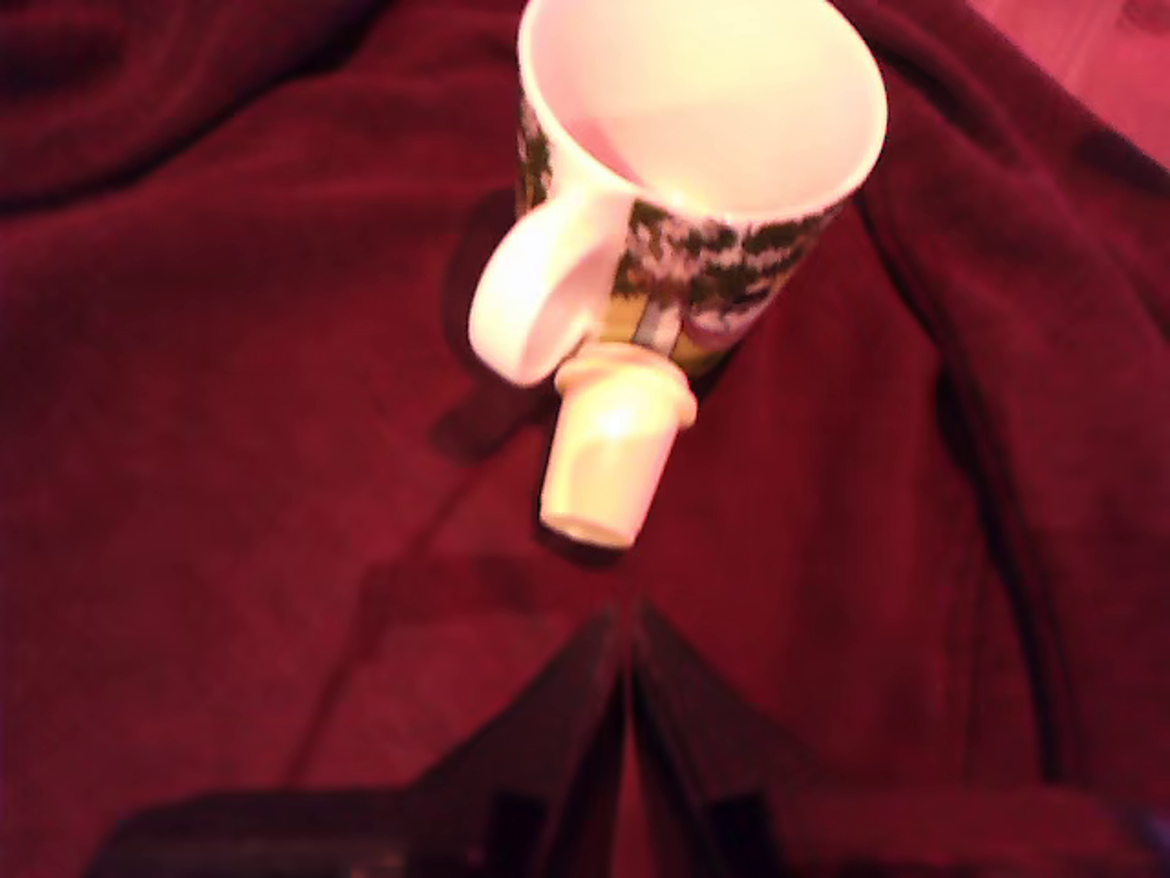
the pale cream coffee capsule depth (from camera) (m):
0.20
the pale cream coffee capsule overall length (m):
0.05
width across the pale cream coffee capsule (m):
0.03
